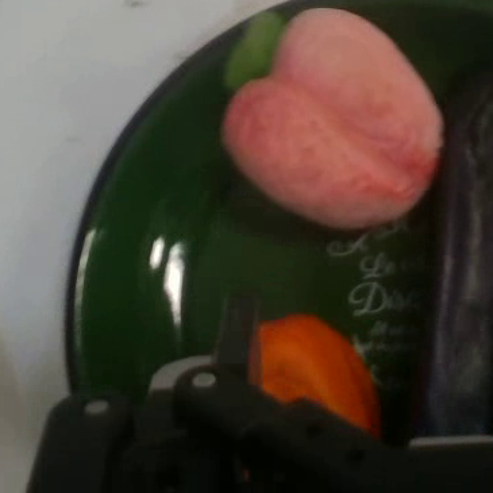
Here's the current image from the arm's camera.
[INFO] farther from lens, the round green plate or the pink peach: The round green plate
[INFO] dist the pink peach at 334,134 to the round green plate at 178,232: 8.6 centimetres
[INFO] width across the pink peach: 6.3 centimetres
